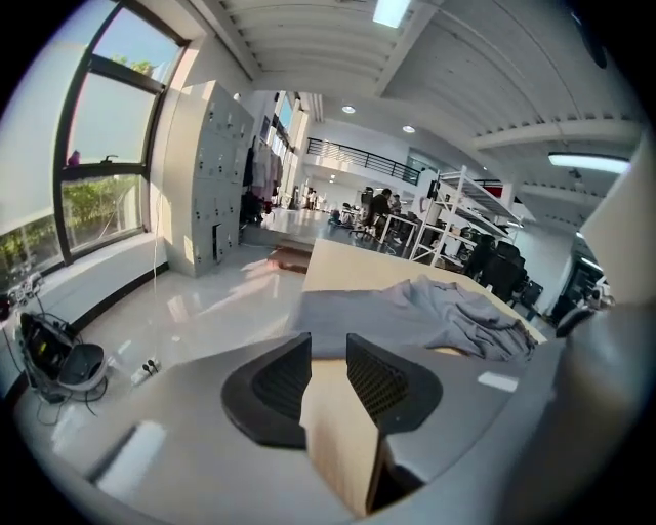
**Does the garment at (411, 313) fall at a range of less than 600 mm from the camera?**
Yes

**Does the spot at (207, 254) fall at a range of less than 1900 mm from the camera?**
Yes

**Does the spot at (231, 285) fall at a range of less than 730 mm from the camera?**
No

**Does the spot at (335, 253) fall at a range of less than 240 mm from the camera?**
No

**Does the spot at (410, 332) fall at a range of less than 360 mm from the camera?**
Yes

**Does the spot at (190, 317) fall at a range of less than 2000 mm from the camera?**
Yes

